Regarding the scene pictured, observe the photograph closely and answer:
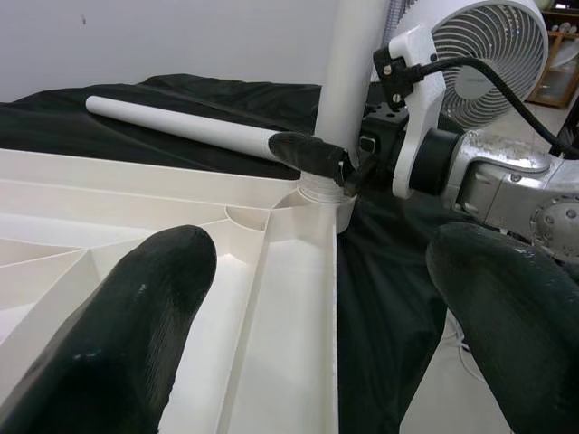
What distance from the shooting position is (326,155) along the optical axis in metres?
0.295

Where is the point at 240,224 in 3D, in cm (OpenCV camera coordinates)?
(-4.7, 0.5, 31.3)

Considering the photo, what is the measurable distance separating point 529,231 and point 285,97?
1.636 feet

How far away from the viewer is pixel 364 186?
1.053ft

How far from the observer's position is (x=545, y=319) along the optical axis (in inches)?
2.48

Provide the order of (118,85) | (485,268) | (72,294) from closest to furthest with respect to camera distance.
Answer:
(485,268)
(72,294)
(118,85)

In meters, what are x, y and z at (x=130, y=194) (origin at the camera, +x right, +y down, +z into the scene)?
(-0.144, -0.021, 0.317)

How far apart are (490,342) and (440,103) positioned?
0.731 feet

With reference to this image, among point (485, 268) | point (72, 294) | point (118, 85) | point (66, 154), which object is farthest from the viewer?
point (118, 85)

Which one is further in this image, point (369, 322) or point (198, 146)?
point (198, 146)

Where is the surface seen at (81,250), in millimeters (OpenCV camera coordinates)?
(-128, 19, 218)

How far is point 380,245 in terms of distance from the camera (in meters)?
0.348

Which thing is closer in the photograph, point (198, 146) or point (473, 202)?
point (473, 202)

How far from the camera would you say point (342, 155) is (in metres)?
0.291

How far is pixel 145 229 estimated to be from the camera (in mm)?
315

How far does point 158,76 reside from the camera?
645 millimetres

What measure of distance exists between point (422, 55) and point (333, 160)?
96 mm

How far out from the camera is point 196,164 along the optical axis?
420 mm

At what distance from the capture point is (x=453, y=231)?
0.302 feet

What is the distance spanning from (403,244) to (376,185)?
0.077 m

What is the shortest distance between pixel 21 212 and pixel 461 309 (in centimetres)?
35.2

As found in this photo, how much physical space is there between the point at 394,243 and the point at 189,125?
28.6 cm
